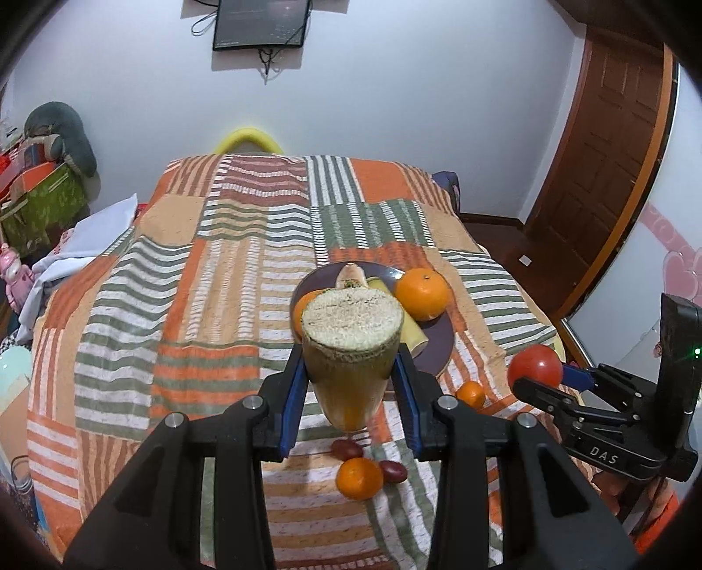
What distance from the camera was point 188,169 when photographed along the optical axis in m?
0.463

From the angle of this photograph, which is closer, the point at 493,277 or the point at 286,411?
the point at 286,411

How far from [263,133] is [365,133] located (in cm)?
51.8

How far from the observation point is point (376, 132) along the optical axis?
4.108 feet

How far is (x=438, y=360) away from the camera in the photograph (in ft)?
0.912

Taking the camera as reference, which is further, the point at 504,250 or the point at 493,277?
the point at 504,250

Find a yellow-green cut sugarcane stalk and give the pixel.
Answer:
(351, 347)

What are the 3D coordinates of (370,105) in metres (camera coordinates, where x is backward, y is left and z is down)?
(-1.137, -0.091, -0.883)

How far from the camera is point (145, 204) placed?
0.618 meters

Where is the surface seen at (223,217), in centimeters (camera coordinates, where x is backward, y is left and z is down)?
(-40.1, 21.2, -10.8)

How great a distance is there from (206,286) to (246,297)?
57mm

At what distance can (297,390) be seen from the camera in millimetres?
88

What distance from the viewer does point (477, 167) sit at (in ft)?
5.089

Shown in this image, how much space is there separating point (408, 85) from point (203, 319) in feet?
4.612

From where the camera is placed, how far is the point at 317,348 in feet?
0.292

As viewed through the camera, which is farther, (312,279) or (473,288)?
(473,288)

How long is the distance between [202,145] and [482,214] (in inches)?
75.96

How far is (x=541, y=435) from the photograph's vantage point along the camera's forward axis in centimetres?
5.4
